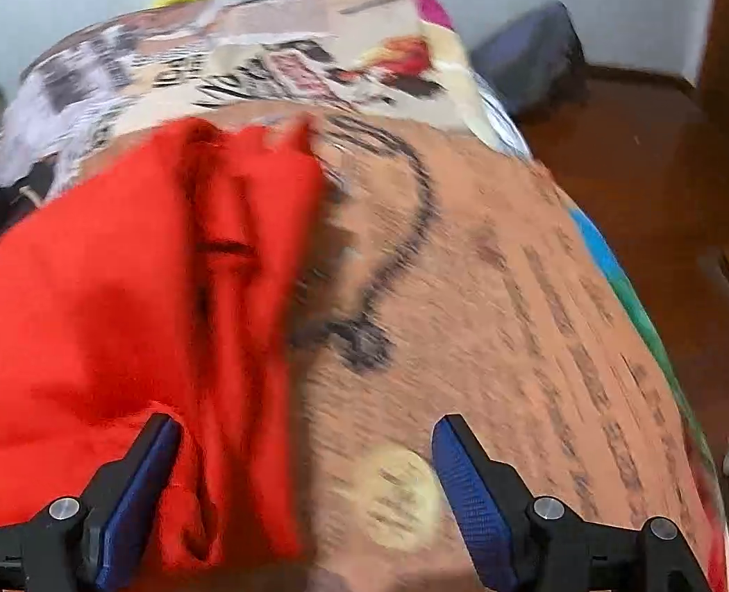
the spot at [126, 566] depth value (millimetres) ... 58
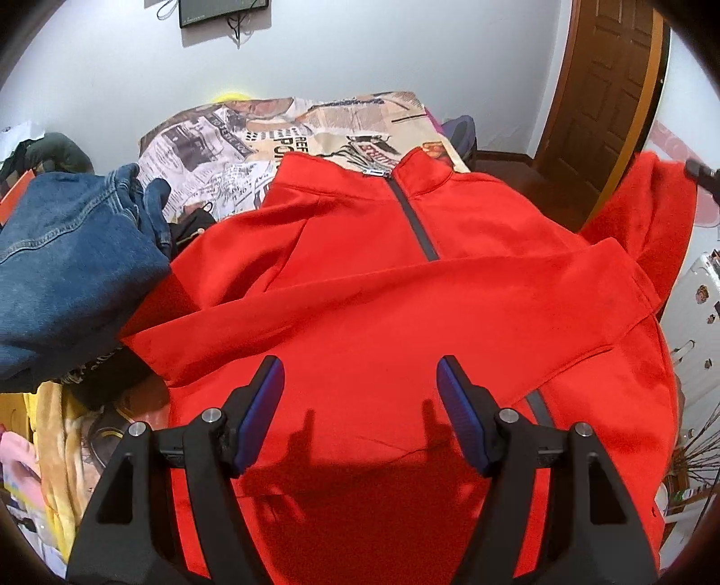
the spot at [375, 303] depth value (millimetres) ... 224
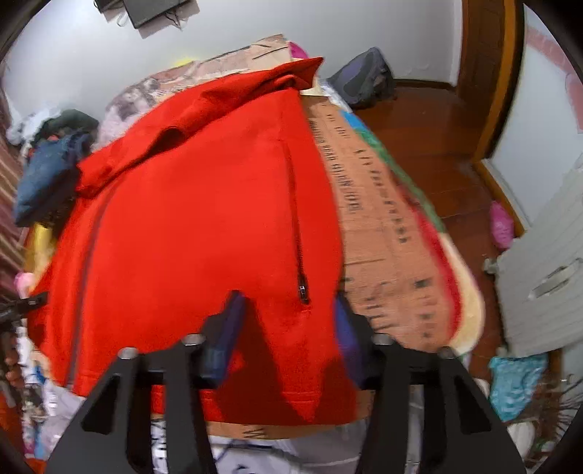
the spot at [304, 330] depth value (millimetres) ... 105
